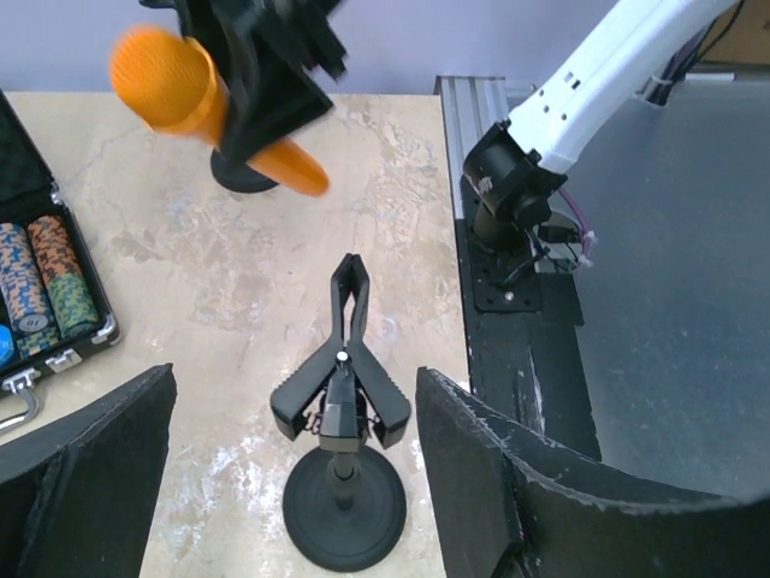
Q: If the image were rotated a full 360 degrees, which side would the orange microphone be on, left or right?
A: left
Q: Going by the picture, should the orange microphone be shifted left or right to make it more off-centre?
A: left
